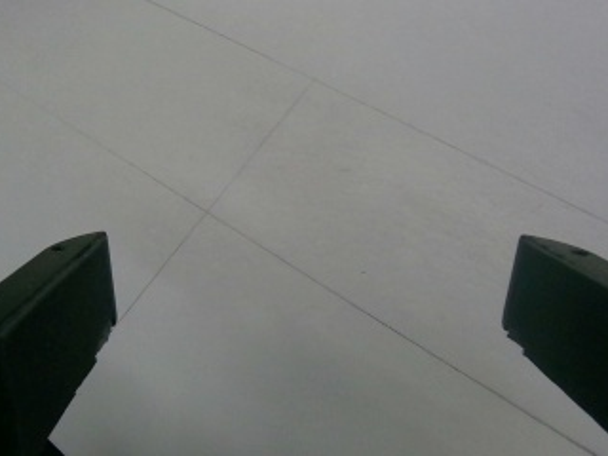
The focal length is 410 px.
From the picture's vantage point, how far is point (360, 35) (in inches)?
9.15

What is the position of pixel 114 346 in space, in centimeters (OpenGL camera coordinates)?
(-7.8, -4.9, -16.3)

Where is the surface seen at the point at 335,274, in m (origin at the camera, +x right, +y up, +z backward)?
(0.013, -0.020, -0.179)

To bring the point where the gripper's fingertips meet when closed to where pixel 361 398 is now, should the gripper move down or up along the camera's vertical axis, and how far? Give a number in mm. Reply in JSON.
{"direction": "down", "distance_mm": 59}

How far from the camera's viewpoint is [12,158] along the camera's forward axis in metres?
0.195

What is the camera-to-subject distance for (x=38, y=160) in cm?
19.5

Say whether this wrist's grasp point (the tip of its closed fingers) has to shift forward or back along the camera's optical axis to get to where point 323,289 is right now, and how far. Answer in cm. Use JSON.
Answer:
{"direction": "forward", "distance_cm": 6.3}

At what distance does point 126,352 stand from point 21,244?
73 millimetres

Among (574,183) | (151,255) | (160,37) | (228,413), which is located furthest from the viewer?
(160,37)

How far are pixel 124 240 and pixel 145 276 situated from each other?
0.021 m

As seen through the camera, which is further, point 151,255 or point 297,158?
point 297,158

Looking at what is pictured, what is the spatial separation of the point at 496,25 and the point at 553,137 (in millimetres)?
75

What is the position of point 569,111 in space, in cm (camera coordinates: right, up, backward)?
(13.1, 5.8, -21.5)

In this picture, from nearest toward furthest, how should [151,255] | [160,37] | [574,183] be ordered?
[151,255] → [574,183] → [160,37]

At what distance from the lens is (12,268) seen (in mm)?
172

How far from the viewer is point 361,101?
0.704 ft

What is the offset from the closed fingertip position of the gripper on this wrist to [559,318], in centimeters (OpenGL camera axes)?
(5.1, -1.1, 2.8)

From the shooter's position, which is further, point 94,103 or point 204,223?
point 94,103

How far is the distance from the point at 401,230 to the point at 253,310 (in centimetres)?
7.4

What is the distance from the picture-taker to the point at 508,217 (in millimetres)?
192

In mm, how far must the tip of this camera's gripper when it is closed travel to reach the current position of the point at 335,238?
74

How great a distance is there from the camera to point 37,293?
0.062 m

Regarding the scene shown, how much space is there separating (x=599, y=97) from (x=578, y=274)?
18.5cm

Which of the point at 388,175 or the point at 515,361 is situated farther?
the point at 388,175

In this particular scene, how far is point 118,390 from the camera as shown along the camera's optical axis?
15.7cm

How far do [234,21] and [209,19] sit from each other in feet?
0.048

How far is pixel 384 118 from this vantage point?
0.211m
